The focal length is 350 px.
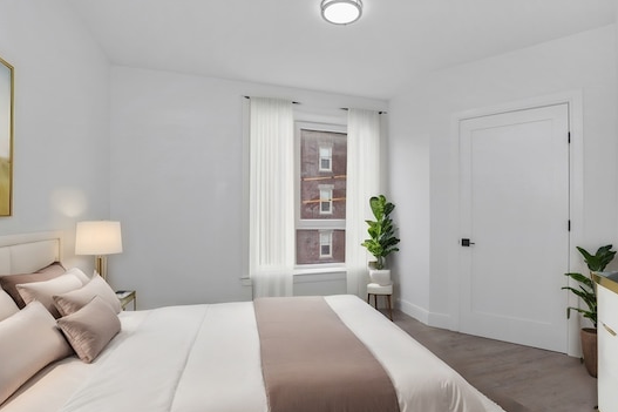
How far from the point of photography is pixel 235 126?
13.6 feet

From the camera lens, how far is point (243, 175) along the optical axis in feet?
13.6

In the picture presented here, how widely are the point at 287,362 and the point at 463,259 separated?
2658 millimetres

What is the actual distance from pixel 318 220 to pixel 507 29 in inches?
113

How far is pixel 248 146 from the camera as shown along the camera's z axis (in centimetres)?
418

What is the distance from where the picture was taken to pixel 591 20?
2700 mm

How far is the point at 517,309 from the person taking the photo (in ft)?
10.6

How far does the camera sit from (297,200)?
4544 millimetres

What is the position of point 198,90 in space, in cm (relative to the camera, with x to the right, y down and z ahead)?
(-121, -128, 405)

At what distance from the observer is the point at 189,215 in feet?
13.1

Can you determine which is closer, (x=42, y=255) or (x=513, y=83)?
(x=42, y=255)

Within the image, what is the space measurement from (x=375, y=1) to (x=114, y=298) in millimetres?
2740

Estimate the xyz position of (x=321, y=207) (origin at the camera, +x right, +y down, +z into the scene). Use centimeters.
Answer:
(18, 2, 466)

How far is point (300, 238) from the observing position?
4.59 meters

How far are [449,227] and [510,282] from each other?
2.61ft

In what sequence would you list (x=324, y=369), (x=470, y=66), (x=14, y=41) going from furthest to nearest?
(x=470, y=66), (x=14, y=41), (x=324, y=369)

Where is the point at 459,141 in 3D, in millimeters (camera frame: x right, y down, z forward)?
(1602, -684, 3635)

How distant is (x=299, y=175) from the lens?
4558 mm

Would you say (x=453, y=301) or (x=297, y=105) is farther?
(x=297, y=105)

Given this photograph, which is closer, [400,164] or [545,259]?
[545,259]

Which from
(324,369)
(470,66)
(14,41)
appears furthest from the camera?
(470,66)

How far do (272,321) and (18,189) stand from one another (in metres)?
1.68

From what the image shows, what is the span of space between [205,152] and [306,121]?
1.31 m
